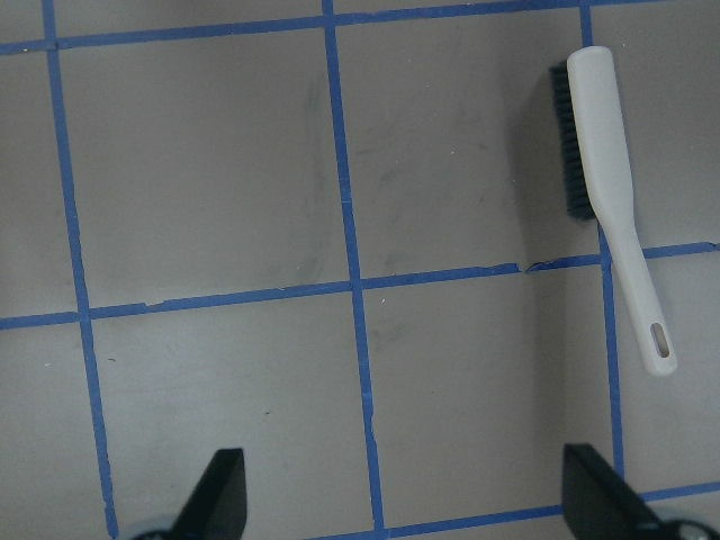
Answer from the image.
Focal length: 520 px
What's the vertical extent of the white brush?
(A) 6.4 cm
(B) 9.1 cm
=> (B) 9.1 cm
